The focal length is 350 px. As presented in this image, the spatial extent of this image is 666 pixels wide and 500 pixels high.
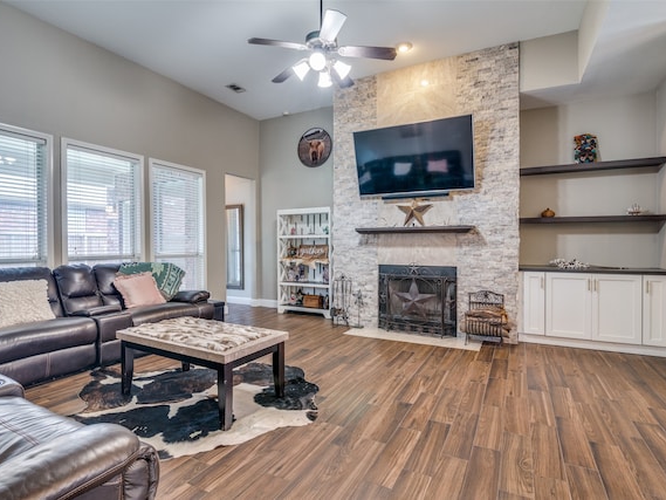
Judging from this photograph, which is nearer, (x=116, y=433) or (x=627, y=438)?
(x=116, y=433)

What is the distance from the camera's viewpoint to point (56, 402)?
2.69m

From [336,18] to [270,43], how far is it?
0.64 meters

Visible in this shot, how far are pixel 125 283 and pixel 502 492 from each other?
13.2 feet

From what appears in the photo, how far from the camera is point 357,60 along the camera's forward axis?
4.62 metres

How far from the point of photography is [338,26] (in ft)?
9.78

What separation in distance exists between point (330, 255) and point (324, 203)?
104 centimetres

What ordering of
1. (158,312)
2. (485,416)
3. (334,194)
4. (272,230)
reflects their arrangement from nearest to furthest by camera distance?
(485,416)
(158,312)
(334,194)
(272,230)

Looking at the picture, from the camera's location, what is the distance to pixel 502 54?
426 cm

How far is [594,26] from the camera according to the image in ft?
10.6

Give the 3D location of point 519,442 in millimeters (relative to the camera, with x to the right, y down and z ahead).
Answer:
(1126, 1160, 2120)

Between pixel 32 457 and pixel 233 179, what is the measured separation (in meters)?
6.83

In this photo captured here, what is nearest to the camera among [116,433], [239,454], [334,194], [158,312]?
[116,433]

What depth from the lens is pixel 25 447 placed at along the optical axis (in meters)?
1.20

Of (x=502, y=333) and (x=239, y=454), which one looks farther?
(x=502, y=333)

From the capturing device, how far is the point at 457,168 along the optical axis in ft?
14.5

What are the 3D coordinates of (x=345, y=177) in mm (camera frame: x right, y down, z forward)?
(196, -1085, 5294)

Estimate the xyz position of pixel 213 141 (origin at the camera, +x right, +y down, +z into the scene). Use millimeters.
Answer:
(-1981, -1810, 5929)

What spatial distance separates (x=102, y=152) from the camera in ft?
14.4

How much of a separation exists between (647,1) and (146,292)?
5306 millimetres

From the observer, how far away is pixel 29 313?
3216 mm

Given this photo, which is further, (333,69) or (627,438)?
(333,69)

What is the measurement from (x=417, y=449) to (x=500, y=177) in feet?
11.2
